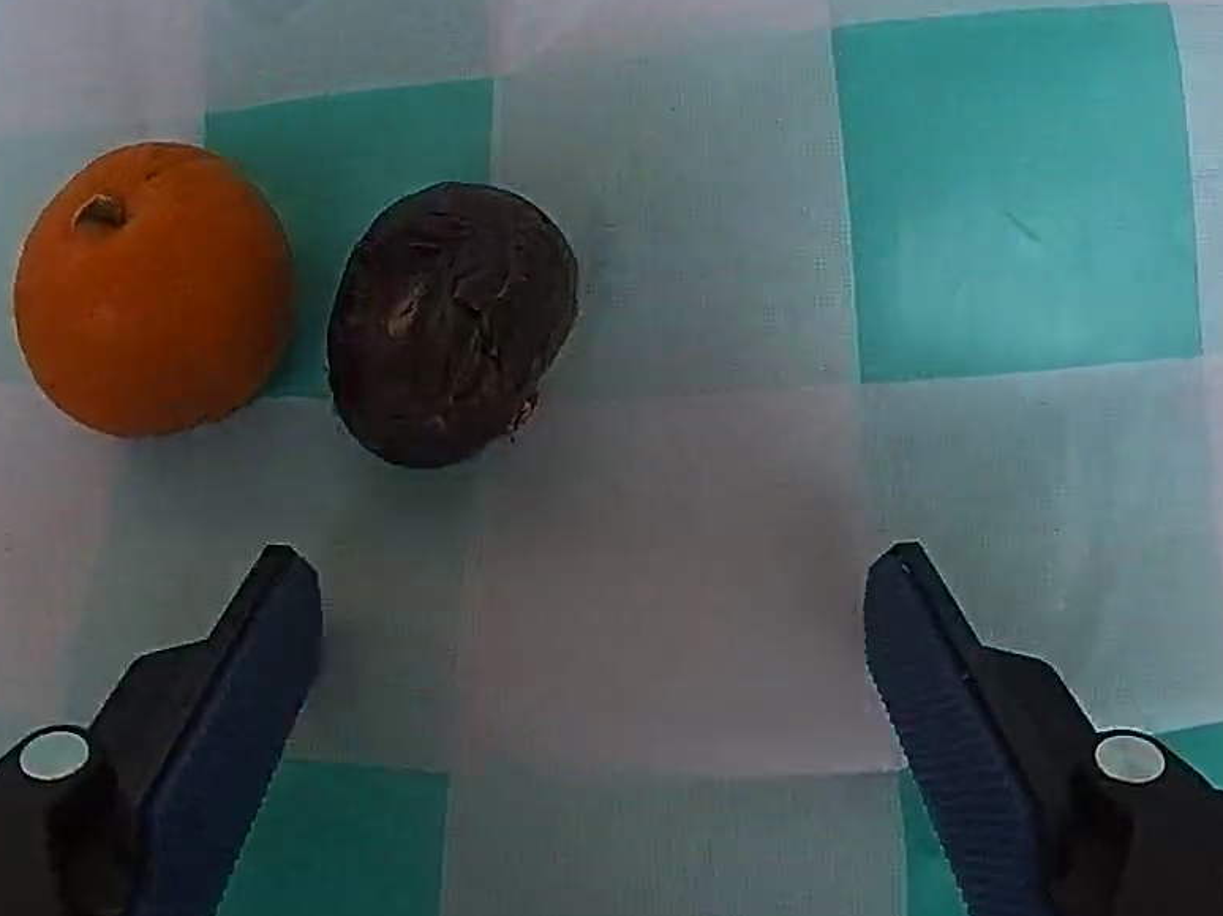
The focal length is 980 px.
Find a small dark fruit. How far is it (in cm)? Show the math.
Pixel: (459, 294)
Edges: (379, 457), (509, 193)
Size in pixels = √((509 - 379)² + (457 - 193)²) = 294 px
Physical size ≈ 4.0 cm
Distance = focal length · physical size / size in pixels = 980 · 4.0 / 294 = 13.3 cm
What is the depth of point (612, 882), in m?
0.104
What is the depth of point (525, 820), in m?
0.109
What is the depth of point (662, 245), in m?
0.149
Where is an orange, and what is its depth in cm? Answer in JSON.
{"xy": [152, 280], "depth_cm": 12.4}
